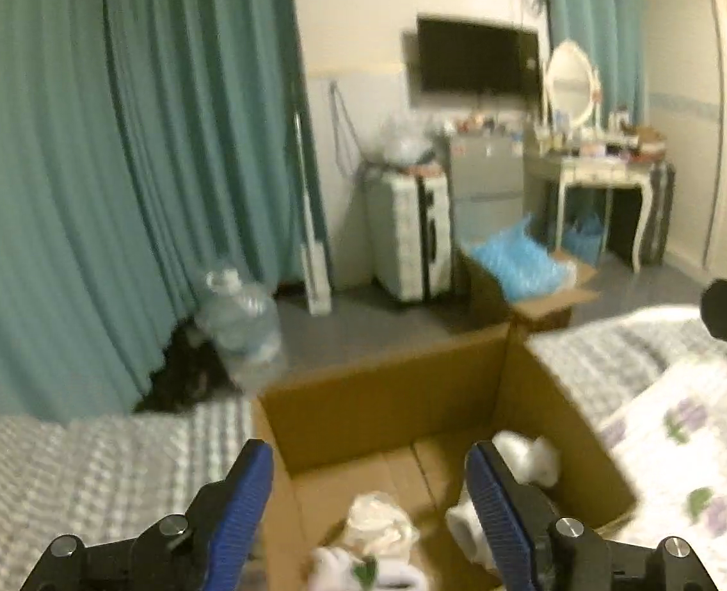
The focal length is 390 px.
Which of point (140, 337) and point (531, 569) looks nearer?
point (531, 569)

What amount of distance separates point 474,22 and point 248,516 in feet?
7.442

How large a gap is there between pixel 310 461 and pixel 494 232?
1.708 metres

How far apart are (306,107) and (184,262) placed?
3.321ft

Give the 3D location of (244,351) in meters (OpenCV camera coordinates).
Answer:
(-0.457, 0.208, 1.448)

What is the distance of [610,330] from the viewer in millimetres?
469

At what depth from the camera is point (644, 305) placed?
1721 mm

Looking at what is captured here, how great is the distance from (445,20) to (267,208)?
4.500 ft

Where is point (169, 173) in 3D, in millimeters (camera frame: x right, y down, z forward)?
(-967, -639, 1752)

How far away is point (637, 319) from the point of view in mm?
508

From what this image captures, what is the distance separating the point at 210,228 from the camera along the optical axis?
1955 mm

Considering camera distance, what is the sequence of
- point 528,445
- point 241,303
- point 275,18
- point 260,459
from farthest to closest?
1. point 275,18
2. point 241,303
3. point 528,445
4. point 260,459

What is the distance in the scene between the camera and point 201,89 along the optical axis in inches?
64.57

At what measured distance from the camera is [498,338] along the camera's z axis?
310mm

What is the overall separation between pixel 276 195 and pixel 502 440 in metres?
1.906

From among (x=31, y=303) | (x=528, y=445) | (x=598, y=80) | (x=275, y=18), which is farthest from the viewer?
(x=598, y=80)

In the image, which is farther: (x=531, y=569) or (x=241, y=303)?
(x=241, y=303)

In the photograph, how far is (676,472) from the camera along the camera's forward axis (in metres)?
0.258

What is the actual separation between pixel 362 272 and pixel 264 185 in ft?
2.365

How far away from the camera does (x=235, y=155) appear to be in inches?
71.37

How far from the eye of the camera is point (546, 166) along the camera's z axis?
184.4 centimetres

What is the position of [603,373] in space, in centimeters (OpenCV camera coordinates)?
(27.7, 8.2, 38.6)

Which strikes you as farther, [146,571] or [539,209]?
[539,209]
